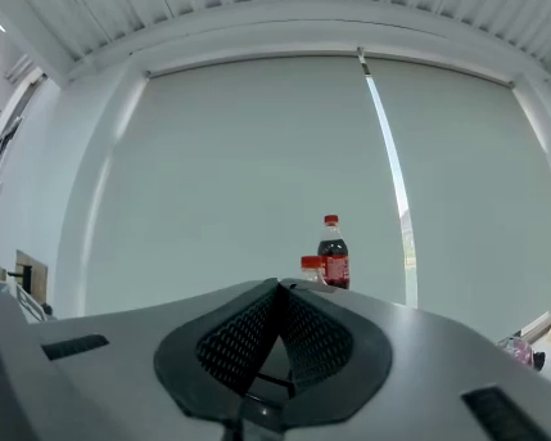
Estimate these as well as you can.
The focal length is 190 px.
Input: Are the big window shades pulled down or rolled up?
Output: The shades are pulled down, with a bright gap left between them.
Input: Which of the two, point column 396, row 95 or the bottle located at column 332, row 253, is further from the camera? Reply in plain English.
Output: Point column 396, row 95 is more distant.
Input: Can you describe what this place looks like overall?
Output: It's a bright room with white walls and a white ridged ceiling, seen from a low angle. Two tall pale shades fill most of the view, and a dark drink with a red cap stands in front of them. A pale gripper with dark textured fingers takes up the bottom of the picture.
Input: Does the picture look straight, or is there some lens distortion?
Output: Strong wide-angle distortion, with curved lines
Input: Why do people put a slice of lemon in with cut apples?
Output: To slow down browning
